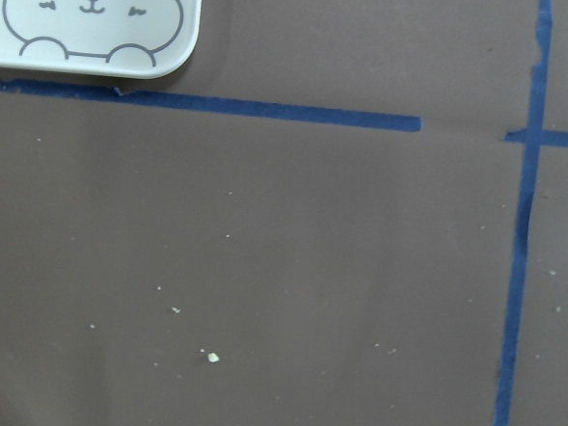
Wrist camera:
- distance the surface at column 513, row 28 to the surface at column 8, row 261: 360 mm
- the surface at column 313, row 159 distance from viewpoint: 287 mm
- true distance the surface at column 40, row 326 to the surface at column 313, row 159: 207 mm
